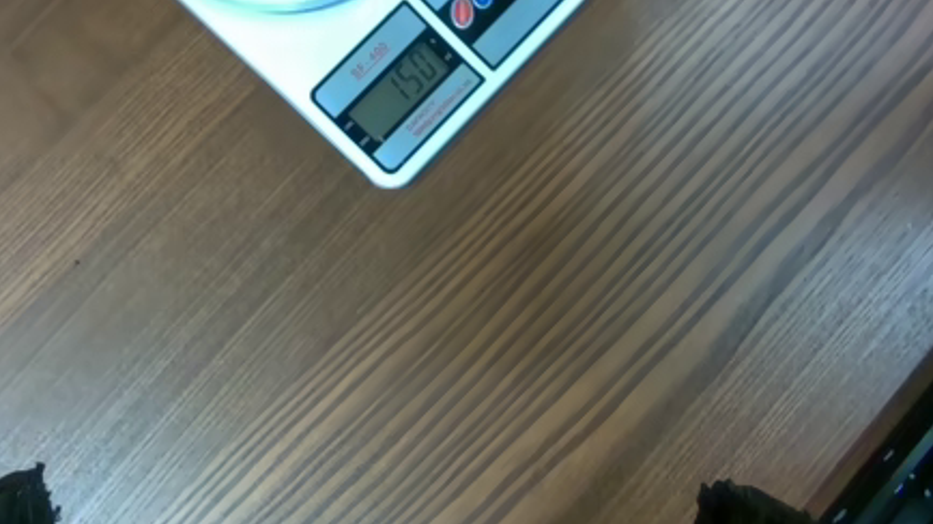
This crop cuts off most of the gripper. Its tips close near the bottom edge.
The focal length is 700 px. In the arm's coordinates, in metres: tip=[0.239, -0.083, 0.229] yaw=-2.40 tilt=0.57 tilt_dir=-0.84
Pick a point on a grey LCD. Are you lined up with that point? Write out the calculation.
Grey LCD: at (400, 89)
Where the gripper would land: (391, 395)
Gap right in the picture ≈ 0.004 m
Gap up in the picture ≈ 0.146 m
Picture right, in the arm's axes = (cos(yaw), sin(yaw)) = (cos(-2.40), sin(-2.40)) = (-0.737, -0.675)
Picture up, in the arm's axes = (-sin(yaw), cos(yaw)) = (0.675, -0.737)
Move = gap right × picture right + gap up × picture up = 0.004 × (-0.737, -0.675) + 0.146 × (0.675, -0.737) = (0.096, -0.110) m
Target = tip + move = (0.239, -0.083) + (0.096, -0.110) = (0.335, -0.193) m
Distance to move = √(0.096² + (-0.110)²) = 0.146 m
Lined up (within 0.02 m)? 0.146 ≥ 0.02, so no
